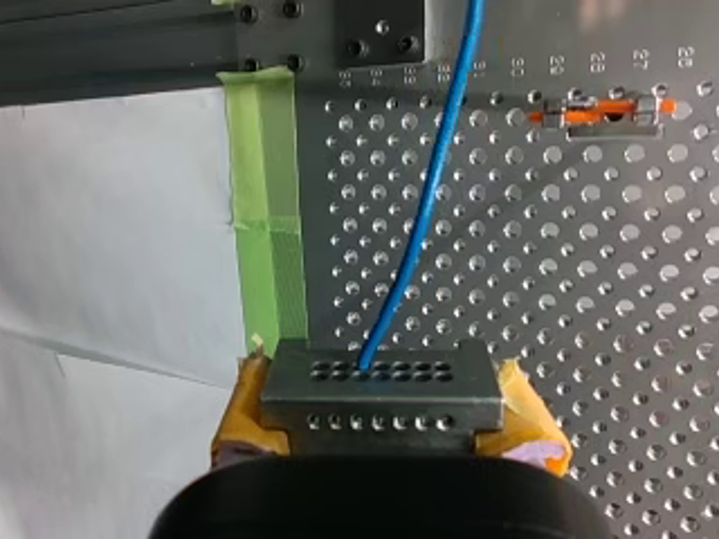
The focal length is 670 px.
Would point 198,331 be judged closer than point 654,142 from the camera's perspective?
No

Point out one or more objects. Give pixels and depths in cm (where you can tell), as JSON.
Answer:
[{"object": "connector", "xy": [383, 389]}, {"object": "orange-tipped clip", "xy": [601, 111], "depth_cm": 34.4}]

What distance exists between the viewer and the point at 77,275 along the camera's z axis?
0.53 metres

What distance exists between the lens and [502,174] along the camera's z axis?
0.37m

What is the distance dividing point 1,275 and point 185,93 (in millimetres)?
257

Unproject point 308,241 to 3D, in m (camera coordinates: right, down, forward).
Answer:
(-0.032, -0.018, 0.431)

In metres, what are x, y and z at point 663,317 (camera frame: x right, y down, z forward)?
(0.159, 0.025, 0.352)

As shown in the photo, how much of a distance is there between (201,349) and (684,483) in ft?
1.06

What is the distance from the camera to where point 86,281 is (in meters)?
0.53

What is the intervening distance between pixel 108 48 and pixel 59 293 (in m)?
0.20

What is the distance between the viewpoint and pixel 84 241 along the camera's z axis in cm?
52.1

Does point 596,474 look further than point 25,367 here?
No

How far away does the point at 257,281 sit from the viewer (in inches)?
17.91

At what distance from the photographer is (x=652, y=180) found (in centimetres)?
34.0

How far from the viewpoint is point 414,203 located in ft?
1.30

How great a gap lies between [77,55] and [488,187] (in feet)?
1.02

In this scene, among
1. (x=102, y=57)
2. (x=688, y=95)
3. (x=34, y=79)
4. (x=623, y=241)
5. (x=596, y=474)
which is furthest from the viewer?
(x=34, y=79)

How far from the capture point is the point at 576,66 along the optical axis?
0.34 meters
